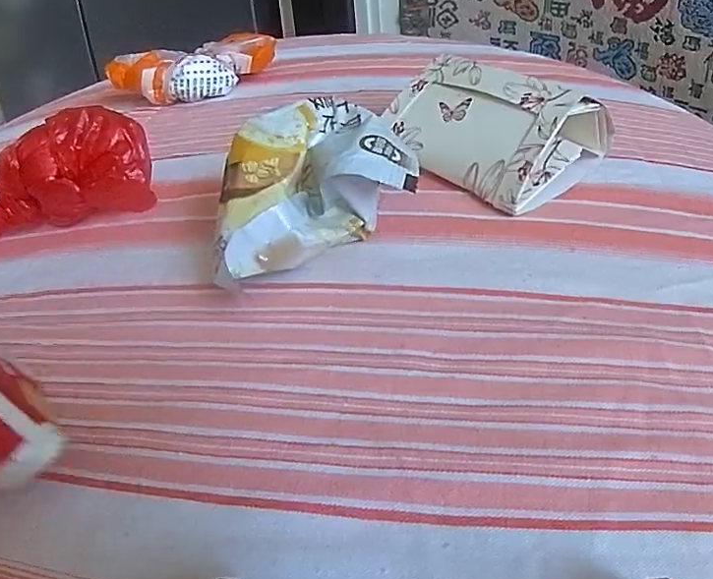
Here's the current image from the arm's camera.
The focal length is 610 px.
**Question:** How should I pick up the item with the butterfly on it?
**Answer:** Grip it gently by its sides so it doesn't get crushed.

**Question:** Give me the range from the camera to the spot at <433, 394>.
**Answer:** Approximately 14.5 cm

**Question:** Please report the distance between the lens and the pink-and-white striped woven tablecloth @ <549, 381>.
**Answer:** Approximately 14.3 cm

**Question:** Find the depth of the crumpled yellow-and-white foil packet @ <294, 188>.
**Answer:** Approximately 18.2 cm

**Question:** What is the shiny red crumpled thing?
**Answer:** It looks like a scrunched-up thin plastic bag.

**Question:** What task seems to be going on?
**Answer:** Possibly clearing litter off a table

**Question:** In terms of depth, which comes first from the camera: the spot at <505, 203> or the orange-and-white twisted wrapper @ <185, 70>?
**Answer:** The spot at <505, 203>

